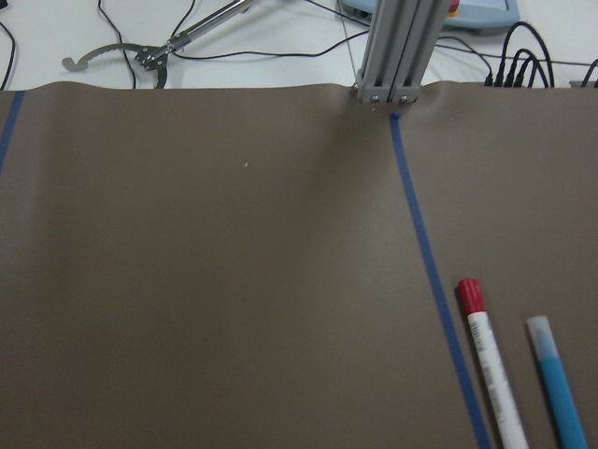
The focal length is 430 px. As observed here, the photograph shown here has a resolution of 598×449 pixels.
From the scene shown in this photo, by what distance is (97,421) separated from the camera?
0.31 meters

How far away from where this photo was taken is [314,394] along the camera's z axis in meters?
0.33

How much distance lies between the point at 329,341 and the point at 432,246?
13.0 cm

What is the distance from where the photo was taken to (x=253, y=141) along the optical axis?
1.406ft

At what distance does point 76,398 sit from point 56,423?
0.02 m

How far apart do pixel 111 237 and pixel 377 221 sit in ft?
0.77

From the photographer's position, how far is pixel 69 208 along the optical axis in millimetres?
382

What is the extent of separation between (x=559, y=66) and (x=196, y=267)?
0.62 meters

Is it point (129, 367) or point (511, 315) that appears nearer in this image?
point (129, 367)

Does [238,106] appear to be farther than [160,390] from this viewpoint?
Yes

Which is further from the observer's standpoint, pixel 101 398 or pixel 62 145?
pixel 62 145

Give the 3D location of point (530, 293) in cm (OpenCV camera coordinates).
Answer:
(20.3, 5.9, 38.1)

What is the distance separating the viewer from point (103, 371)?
1.070 feet

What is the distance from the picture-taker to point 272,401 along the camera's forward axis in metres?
0.33

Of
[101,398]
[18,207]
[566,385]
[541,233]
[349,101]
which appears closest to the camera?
[101,398]

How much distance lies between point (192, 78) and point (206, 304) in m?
0.37

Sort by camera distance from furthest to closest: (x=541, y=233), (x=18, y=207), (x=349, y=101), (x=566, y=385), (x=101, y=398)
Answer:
(x=349, y=101), (x=541, y=233), (x=18, y=207), (x=566, y=385), (x=101, y=398)

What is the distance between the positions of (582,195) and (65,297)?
485mm

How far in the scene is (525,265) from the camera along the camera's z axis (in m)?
0.39

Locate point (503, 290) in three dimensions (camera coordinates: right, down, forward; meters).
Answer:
(0.179, 0.056, 0.380)

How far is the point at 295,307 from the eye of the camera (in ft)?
1.18

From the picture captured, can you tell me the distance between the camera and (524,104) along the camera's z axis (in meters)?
0.48

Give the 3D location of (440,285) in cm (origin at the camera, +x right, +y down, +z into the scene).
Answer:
(12.3, 5.2, 37.7)
